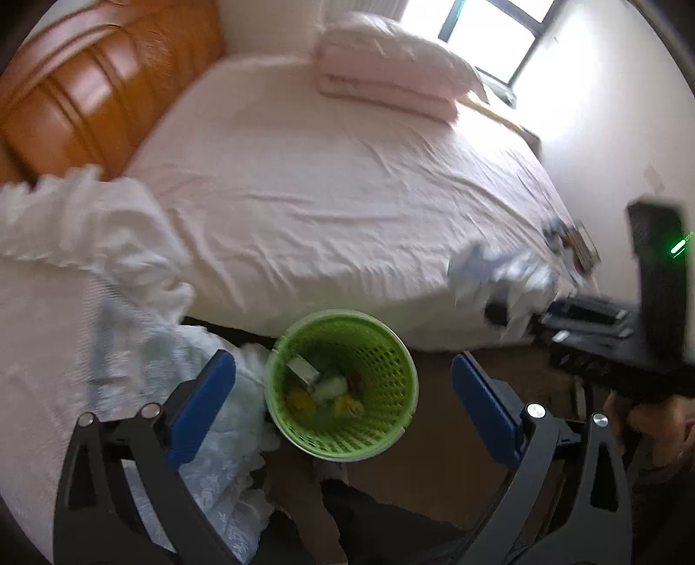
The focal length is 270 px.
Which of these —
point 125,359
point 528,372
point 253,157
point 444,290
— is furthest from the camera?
point 528,372

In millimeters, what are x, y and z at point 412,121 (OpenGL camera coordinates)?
(281, 659, -925)

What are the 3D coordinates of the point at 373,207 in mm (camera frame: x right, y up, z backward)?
(76, 192, -651)

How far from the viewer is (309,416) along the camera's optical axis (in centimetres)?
59.9

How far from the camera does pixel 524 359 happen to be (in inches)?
43.61

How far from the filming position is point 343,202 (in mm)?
636

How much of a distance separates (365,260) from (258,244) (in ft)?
0.748

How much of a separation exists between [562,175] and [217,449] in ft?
7.459

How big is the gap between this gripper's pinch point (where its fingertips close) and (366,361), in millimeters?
500

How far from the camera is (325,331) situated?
535mm

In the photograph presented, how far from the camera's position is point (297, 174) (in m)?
0.648

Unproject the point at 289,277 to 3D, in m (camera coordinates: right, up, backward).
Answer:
(-0.105, 0.012, -0.519)

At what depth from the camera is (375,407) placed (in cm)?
55.7

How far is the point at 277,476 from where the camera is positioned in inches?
28.70

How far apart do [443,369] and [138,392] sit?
1.066 meters

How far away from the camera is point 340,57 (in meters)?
0.713

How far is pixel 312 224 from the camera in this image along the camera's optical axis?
23.04 inches

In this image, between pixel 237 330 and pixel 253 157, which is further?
pixel 253 157

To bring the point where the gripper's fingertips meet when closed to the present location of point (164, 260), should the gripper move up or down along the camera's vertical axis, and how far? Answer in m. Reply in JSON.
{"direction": "up", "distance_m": 0.055}

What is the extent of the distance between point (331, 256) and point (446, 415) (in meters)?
0.840

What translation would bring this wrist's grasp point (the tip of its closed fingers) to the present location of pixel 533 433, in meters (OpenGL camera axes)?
(0.057, -0.010, 0.075)

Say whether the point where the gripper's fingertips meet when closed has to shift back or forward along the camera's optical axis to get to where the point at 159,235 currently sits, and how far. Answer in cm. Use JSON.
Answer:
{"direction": "forward", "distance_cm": 6.4}

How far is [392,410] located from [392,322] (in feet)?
0.618

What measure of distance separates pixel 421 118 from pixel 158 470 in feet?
4.125

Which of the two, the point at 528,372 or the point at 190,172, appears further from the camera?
the point at 528,372

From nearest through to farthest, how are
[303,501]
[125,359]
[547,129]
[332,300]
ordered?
[125,359] → [332,300] → [303,501] → [547,129]
